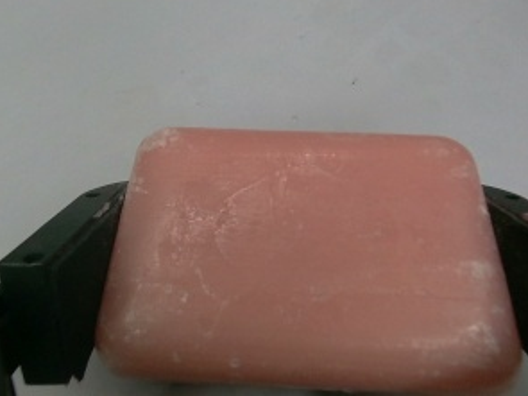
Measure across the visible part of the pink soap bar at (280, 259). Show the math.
Physical span ≈ 7.1 cm
Opposite edges: (114, 254), (500, 266)
Apparent span = √((500 - 114)² + (266 - 254)²) = 386 px
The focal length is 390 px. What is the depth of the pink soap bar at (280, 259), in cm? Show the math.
Depth = focal length × physical span / apparent span = 390 × 7.1 / 386 = 7.2 cm
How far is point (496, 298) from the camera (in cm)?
6.7
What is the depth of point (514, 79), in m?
0.13
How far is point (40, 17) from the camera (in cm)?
14.7
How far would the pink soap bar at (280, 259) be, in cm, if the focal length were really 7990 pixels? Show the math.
Depth = focal length × physical span / apparent span = 7990 × 7.1 / 386 = 147.0 cm
